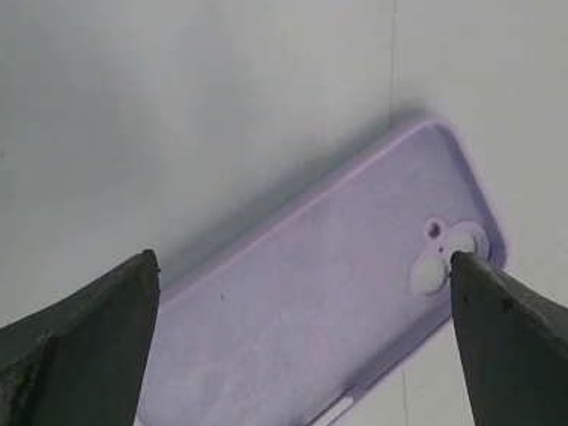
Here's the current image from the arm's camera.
The lavender case at <320, 359> is how far from the point at <537, 123>?
Answer: 0.130 m
So how far away from us is the lavender case at <320, 359> in this picture?
Answer: 0.210 m
Could you work out the distance between the point at <66, 26> and the point at <456, 137>?
Answer: 0.138 m
At what distance from the camera does the point at <29, 6> appear?
Answer: 0.162 m
Is the point at <134, 297> in front of the point at <537, 123>, as seen from the camera? Yes or no?
Answer: Yes
